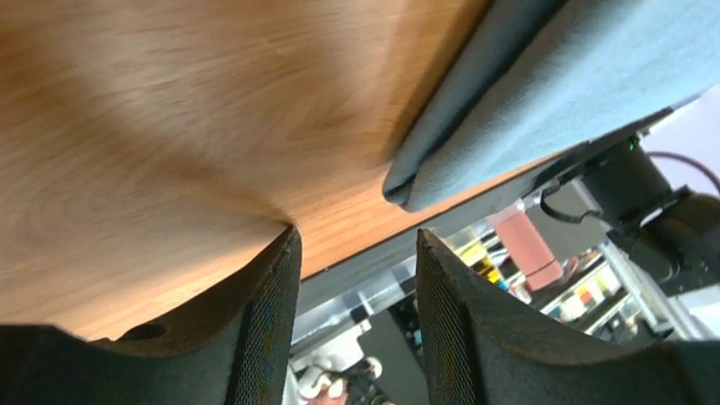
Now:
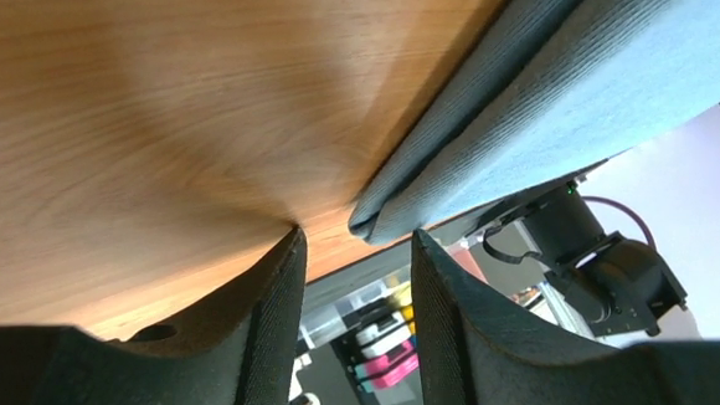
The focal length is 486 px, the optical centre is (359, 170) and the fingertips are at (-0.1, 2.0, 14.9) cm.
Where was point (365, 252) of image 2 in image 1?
[414, 220]
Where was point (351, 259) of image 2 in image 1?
[400, 227]
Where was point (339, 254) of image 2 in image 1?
[382, 224]
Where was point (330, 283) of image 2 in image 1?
[384, 251]
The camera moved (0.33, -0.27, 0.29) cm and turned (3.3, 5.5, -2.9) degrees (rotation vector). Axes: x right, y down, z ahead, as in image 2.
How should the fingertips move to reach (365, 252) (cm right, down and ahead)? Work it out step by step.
Match in image 1: (414, 220)
Lens distortion: small
With the camera's turn undone = (414, 220) rotated by (-3.3, -5.5, 2.9) degrees = (364, 250)
Shift in y = 250 - 252 = -2 px, too small to triangulate
Depth by eye ≈ 27.8 cm
Right of the camera = (x - centre x) · depth / focal length = (365 - 359) · 27.8 / 486 = 0.3 cm
Down from the camera = (y - centre y) · depth / focal length = (252 - 170) · 27.8 / 486 = 4.7 cm
From the fingertips = (right, down, depth) - fingertips = (0.3, 4.7, 27.8) - (-0.1, 2.0, 14.9) = (0.4, 2.7, 12.9) cm
Between the fingers? no
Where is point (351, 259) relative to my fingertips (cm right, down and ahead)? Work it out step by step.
Match in image 1: (400, 227)
Lens distortion: small
With the camera's turn undone = (400, 227) rotated by (-3.3, -5.5, 2.9) degrees = (350, 256)
Shift in y = 256 - 259 = -3 px, too small to triangulate
Depth by eye ≈ 27.6 cm
Right of the camera = (x - centre x) · depth / focal length = (351 - 359) · 27.6 / 486 = -0.5 cm
Down from the camera = (y - centre y) · depth / focal length = (259 - 170) · 27.6 / 486 = 5.1 cm
From the fingertips = (right, down, depth) - fingertips = (-0.5, 5.1, 27.6) - (-0.1, 2.0, 14.9) = (-0.4, 3.1, 12.7) cm
Between the fingers? no
